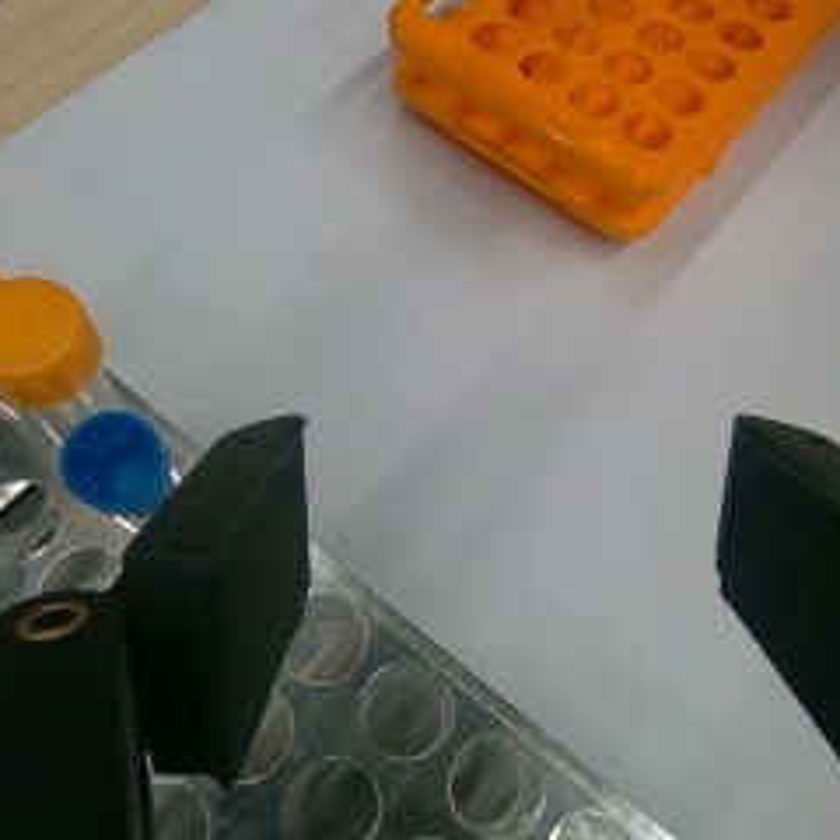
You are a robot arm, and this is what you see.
Suppose the image is mirrored so that its left and right trade places. Is the orange rack seen at (600, 92) then on the right or left side? -> left
If the blue cap seen at (117, 463) were pushed to the right in the image, would it end up nearer the photo's centre? -> yes
